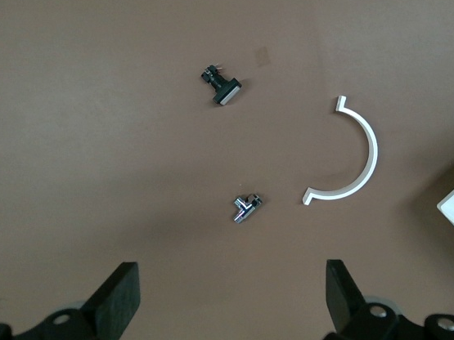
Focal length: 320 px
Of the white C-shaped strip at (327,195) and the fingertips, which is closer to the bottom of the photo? The fingertips.
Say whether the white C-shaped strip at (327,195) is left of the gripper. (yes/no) No.
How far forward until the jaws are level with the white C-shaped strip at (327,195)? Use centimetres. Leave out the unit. 38.3
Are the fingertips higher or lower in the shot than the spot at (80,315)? Higher.
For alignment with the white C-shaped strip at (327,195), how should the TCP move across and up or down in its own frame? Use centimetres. right 13.7 / down 5.4
